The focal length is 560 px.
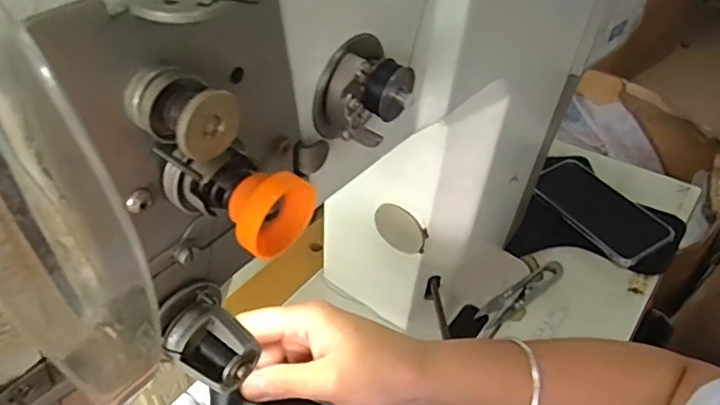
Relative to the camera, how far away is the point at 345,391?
1.057 feet

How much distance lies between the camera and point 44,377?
0.141 meters

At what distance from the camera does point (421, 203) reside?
0.411 meters

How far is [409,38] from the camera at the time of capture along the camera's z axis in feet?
0.675

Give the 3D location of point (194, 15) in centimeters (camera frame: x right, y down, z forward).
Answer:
(-3.3, -3.8, 11.6)

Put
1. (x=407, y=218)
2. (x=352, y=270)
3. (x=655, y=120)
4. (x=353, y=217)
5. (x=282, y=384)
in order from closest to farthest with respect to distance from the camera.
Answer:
1. (x=282, y=384)
2. (x=407, y=218)
3. (x=353, y=217)
4. (x=352, y=270)
5. (x=655, y=120)

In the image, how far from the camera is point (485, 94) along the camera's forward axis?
326mm

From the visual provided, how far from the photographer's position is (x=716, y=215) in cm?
86.0

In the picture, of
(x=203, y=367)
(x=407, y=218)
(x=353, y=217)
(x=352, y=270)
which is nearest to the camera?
(x=203, y=367)

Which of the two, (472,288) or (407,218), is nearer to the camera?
(407,218)

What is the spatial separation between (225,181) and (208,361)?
6.0 centimetres

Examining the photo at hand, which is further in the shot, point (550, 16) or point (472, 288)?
point (472, 288)

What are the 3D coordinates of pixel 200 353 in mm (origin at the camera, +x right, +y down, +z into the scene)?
(-48, 47, 174)

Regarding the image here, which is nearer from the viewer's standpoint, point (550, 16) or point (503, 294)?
point (550, 16)

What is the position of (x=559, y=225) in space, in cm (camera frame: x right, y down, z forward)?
(23.1, 2.7, 62.9)

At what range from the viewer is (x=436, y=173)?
382 mm

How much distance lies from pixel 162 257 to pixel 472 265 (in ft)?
1.516

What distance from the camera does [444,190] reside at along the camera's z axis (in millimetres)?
395

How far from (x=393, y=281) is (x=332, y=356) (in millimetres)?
178

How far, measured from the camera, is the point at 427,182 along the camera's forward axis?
1.291 feet

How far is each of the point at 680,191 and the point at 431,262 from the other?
15.64 inches

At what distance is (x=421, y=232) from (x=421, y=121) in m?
0.174

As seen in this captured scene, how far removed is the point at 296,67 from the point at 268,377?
21.7 centimetres
